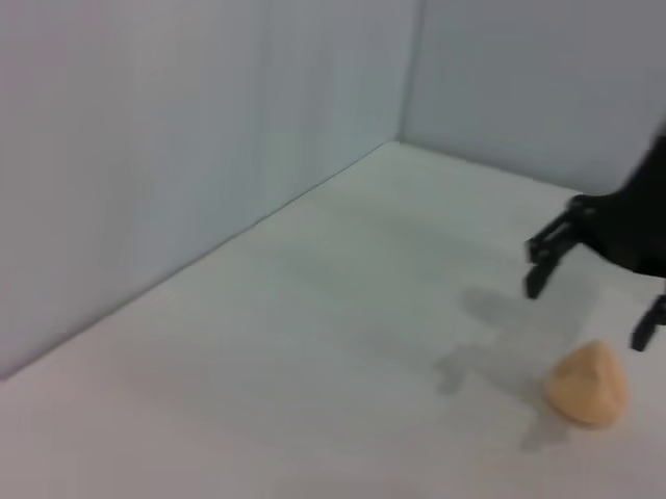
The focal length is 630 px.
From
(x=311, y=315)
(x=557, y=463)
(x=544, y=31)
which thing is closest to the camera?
(x=557, y=463)

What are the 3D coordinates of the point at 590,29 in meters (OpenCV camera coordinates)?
(0.319, -0.269, 0.773)

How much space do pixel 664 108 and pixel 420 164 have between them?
302mm

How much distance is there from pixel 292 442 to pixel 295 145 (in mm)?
351

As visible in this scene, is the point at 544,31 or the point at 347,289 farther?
the point at 544,31

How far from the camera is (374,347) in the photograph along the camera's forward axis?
1.666 feet

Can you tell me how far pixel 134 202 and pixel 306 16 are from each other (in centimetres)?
25.4

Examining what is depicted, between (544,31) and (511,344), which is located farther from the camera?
(544,31)

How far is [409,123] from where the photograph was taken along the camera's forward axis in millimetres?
918

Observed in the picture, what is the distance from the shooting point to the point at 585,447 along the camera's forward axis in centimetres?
44.4

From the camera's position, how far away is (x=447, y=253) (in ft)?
2.18

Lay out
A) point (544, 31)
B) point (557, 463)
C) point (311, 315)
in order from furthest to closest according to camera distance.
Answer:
point (544, 31) > point (311, 315) > point (557, 463)

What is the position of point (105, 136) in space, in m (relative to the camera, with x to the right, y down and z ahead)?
(-0.148, -0.078, 0.428)

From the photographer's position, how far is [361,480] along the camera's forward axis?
39.3 centimetres

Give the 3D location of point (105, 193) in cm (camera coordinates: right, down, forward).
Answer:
(-15.5, -4.1, 44.7)

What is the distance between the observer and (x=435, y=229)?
0.71m

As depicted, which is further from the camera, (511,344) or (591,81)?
(591,81)

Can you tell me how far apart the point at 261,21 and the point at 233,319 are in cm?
25.2

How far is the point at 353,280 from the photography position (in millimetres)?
591

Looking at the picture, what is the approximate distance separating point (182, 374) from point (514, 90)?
60.4cm

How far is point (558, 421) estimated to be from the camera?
0.46 meters

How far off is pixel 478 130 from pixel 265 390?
0.57 meters

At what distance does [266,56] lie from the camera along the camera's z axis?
563mm
